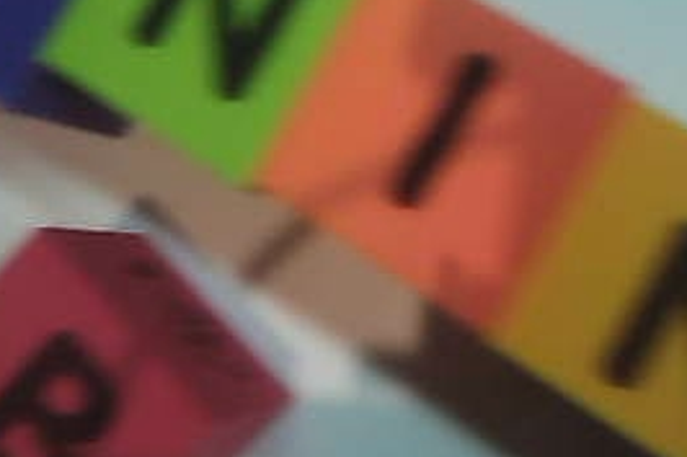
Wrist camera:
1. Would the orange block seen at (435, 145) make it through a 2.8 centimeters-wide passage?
no
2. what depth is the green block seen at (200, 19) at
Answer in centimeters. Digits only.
22.1
